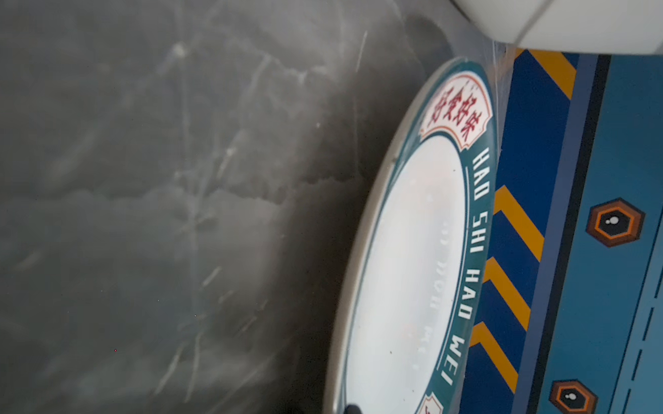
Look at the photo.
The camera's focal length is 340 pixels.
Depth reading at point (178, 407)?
2.4 in
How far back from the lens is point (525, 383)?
16.3 in
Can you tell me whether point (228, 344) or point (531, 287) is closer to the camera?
point (228, 344)
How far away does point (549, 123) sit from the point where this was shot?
14.9 in
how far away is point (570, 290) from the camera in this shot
15.0 in
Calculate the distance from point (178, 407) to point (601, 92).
17.3 in
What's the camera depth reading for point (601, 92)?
13.9 in
